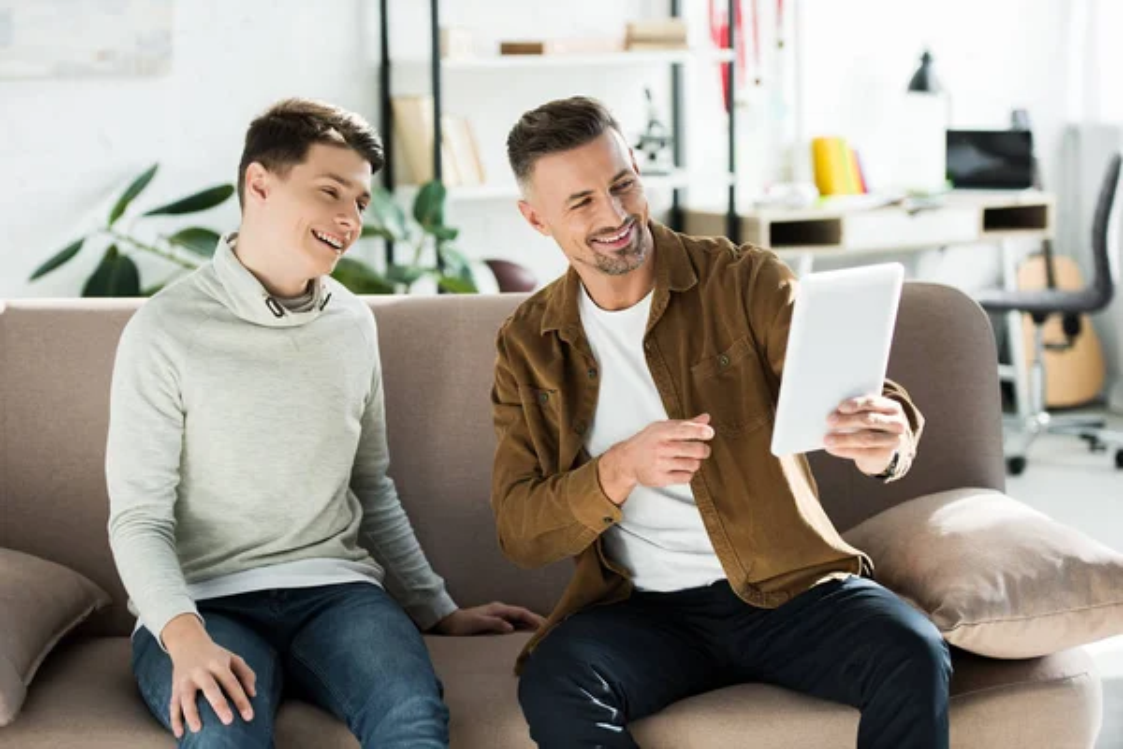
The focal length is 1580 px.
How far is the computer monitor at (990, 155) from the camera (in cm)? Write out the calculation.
Endpoints: (945, 158), (1034, 158)
Physical size ≈ 31.0 cm
Apparent size = 1034 − 945 = 89 px
Depth = focal length × physical size / apparent size = 1580 × 31.0 / 89 = 550.3 cm
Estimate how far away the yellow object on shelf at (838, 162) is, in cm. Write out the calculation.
Endpoints: (838, 137), (838, 195)
Physical size ≈ 21.4 cm
Apparent size = 195 − 137 = 58 px
Depth = focal length × physical size / apparent size = 1580 × 21.4 / 58 = 583.0 cm
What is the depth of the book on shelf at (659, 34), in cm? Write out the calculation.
Endpoints: (624, 35), (687, 33)
Physical size ≈ 20.4 cm
Apparent size = √((687 − 624)² + (35 − 33)²) = 63 px
Depth = focal length × physical size / apparent size = 1580 × 20.4 / 63 = 511.6 cm
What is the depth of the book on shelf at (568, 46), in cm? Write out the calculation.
Endpoints: (498, 48), (624, 45)
Physical size ≈ 39.8 cm
Apparent size = √((624 − 498)² + (48 − 45)²) = 126 px
Depth = focal length × physical size / apparent size = 1580 × 39.8 / 126 = 499.1 cm
